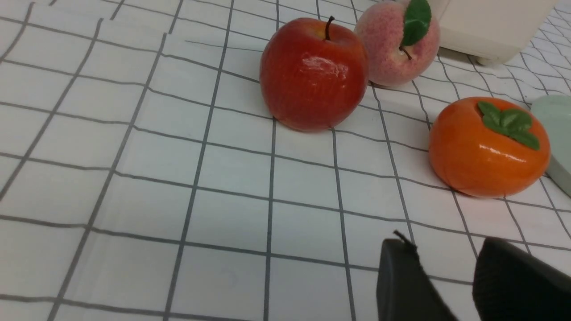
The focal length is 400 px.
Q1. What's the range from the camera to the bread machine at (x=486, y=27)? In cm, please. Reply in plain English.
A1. The z-distance from the camera to the bread machine at (x=486, y=27) is 41.6 centimetres.

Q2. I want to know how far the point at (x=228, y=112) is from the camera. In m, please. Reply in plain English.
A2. The point at (x=228, y=112) lies at roughly 0.304 metres from the camera.

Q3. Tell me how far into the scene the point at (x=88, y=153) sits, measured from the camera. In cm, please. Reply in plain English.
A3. The point at (x=88, y=153) is at a depth of 24.1 centimetres.

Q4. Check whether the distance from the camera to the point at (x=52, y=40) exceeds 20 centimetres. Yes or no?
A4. Yes.

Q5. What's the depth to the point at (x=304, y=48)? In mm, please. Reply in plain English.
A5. In this image, the depth of the point at (x=304, y=48) is roughly 255 millimetres.

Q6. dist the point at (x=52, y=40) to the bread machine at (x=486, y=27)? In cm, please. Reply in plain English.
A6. A straight line from the point at (x=52, y=40) to the bread machine at (x=486, y=27) would be 39.9 centimetres long.

